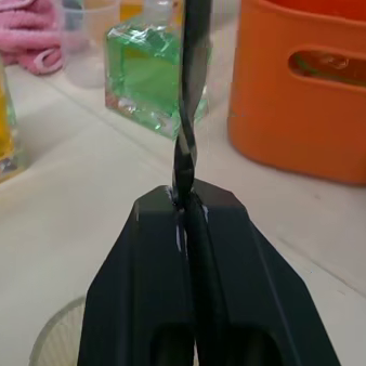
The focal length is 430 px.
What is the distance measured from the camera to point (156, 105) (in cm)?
39.3

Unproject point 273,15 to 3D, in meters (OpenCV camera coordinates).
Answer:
(0.060, -0.111, 0.283)

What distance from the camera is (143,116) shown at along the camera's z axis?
0.41 m

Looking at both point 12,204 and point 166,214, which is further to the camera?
point 12,204

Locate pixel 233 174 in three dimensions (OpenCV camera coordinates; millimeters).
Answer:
(43, -7, 378)

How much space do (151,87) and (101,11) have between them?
0.10 metres

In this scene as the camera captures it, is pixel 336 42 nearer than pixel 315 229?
Yes

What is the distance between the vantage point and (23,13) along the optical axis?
487 mm

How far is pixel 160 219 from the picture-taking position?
73 mm

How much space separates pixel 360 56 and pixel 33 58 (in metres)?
0.34

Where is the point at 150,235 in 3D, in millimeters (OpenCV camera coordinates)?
(-6, 9, 69)

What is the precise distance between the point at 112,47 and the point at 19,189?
15.5cm

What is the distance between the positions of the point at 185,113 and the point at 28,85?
1.346 ft

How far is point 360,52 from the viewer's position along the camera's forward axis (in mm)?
283

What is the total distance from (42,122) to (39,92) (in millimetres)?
54

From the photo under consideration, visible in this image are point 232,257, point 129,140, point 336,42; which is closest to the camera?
point 232,257

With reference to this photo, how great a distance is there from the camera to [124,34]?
373 millimetres

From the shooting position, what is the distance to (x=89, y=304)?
6.5cm

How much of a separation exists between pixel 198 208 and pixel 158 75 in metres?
0.31

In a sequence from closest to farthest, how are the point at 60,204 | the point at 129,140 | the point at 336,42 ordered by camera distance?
the point at 336,42 < the point at 60,204 < the point at 129,140

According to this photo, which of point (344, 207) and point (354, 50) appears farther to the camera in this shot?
point (344, 207)

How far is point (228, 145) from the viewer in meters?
0.41

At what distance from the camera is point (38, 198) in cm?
33.9
